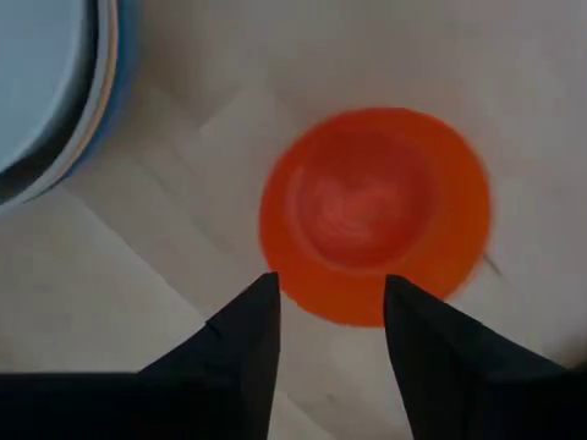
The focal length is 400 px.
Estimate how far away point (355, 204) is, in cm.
24.4
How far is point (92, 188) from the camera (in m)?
0.244
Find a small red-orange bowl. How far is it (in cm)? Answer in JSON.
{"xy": [377, 232], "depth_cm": 24.9}
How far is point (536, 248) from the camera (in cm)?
25.4
